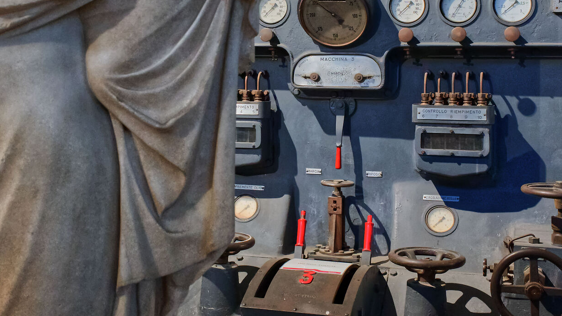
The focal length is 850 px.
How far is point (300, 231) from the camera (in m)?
3.68
